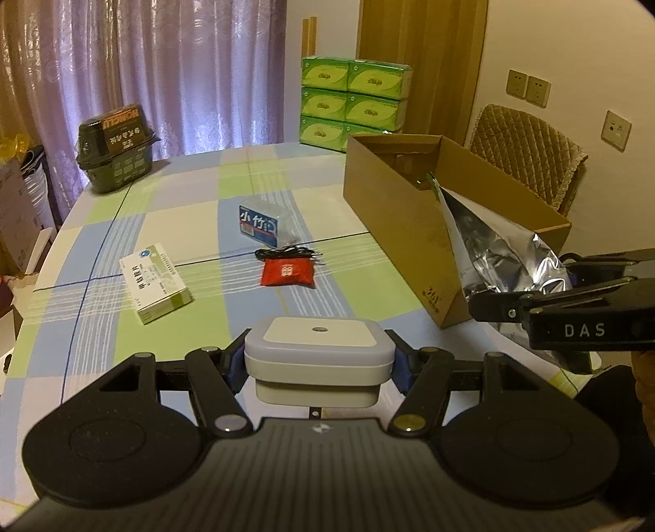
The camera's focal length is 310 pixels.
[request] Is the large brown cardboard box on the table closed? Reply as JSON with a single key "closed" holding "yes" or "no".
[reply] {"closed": "no"}
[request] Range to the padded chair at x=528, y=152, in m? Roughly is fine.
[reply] 0.73 meters
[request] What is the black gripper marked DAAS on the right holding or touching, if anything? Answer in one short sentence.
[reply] It appears to be holding a shiny silver foil bag.
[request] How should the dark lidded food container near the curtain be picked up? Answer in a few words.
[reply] Gently by its sides, kept level
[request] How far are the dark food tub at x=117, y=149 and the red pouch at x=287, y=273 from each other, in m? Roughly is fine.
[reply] 0.50 meters
